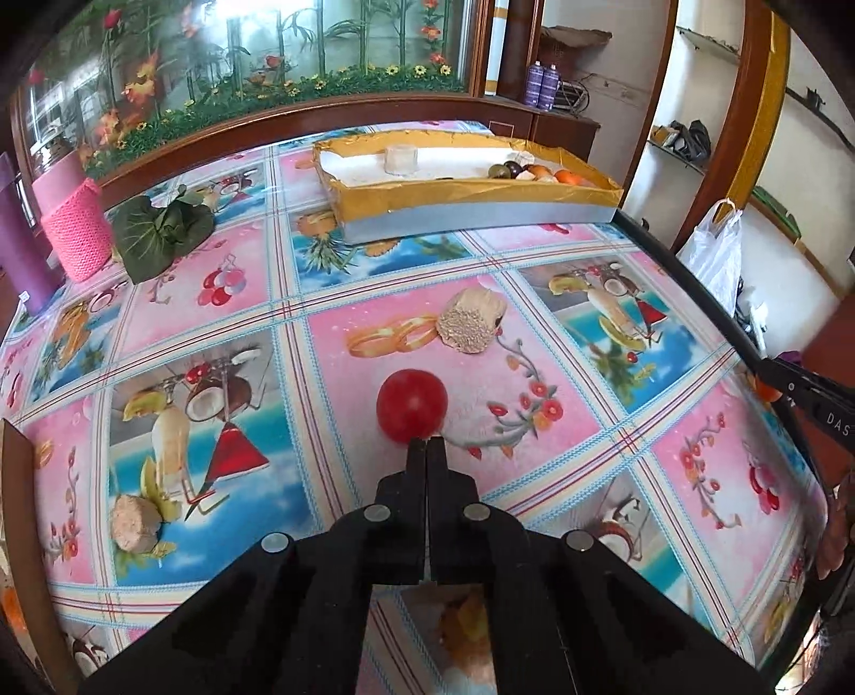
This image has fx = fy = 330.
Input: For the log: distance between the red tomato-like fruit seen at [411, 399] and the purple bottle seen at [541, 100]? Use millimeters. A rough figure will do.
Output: Estimated: 1472 millimetres.
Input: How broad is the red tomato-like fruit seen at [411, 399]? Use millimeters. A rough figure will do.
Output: Roughly 29 millimetres.
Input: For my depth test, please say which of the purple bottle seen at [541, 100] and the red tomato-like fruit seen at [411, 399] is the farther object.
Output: The farther one is the purple bottle.
